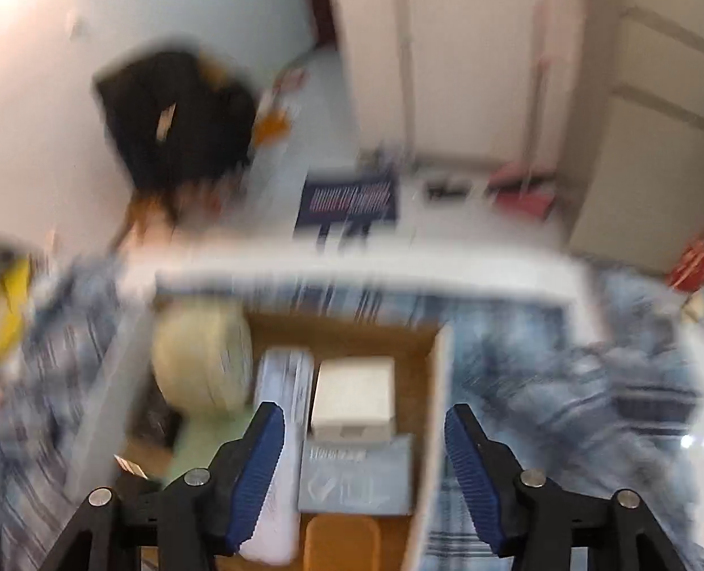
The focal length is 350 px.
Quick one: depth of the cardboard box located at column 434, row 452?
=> 16 cm.
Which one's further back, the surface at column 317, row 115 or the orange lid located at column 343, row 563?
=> The surface at column 317, row 115.
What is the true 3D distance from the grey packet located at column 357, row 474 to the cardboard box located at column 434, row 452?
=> 5 cm.
